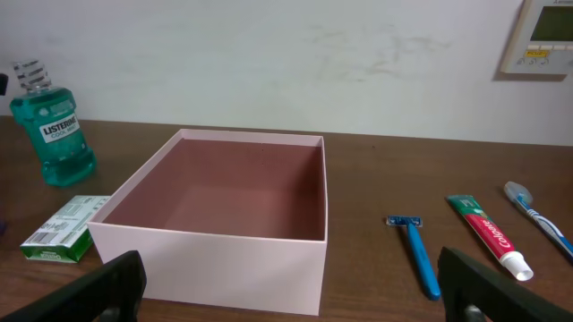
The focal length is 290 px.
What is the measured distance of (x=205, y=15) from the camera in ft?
1.776

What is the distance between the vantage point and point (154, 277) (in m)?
0.252

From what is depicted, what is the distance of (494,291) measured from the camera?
0.069 m

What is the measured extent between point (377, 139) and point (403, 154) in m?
0.075

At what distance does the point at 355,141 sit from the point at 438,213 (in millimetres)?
235

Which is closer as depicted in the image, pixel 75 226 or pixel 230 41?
pixel 75 226

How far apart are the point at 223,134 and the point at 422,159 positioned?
363 mm

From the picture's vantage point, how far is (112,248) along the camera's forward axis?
0.238m

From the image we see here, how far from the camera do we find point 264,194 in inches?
16.58

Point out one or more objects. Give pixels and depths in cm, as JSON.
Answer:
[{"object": "green mouthwash bottle", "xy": [51, 134], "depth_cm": 40.2}, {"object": "toothpaste tube", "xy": [488, 234], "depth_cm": 33.1}]

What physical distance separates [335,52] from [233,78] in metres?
0.209

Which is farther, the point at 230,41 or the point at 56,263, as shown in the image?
the point at 230,41

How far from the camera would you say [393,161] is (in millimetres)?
520

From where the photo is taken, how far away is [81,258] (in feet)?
1.024

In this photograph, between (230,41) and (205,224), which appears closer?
(205,224)

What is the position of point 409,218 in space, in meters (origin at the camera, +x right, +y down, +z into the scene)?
(0.158, 0.074, 0.363)

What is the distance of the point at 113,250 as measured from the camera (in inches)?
9.44

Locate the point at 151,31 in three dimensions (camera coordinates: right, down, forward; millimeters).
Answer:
(-259, -252, 565)
